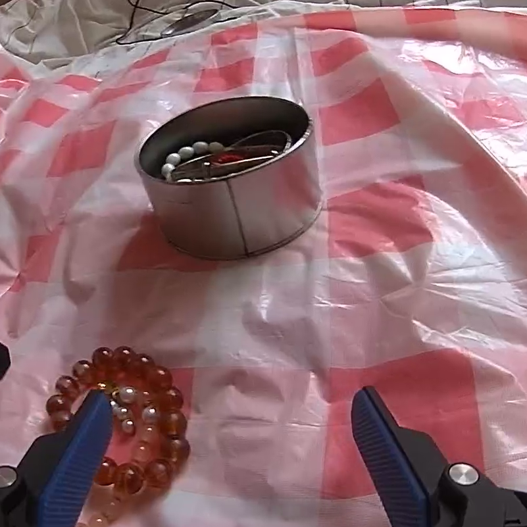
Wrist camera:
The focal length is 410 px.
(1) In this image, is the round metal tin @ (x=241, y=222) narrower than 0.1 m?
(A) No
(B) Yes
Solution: (B)
